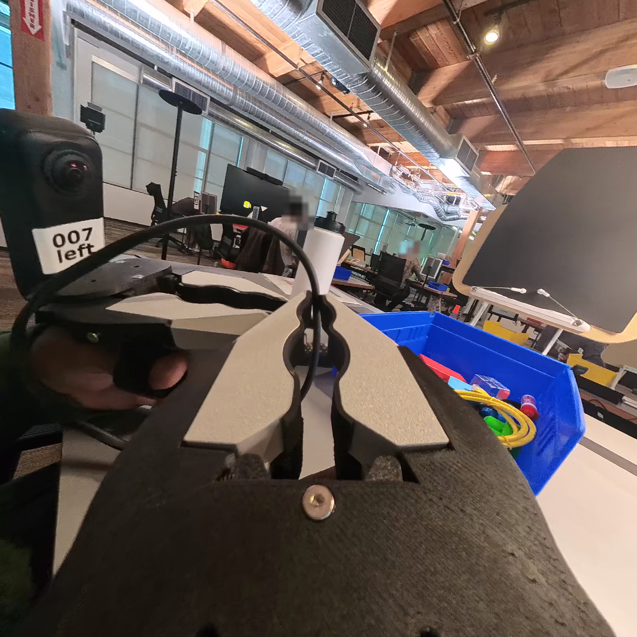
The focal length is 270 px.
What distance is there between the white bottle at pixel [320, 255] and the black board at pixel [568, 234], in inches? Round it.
20 in

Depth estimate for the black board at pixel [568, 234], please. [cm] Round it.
54 cm

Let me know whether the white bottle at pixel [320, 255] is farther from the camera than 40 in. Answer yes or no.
no

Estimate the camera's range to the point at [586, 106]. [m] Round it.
3.35 m

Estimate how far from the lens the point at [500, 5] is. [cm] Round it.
246 cm

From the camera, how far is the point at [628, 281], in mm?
458 mm

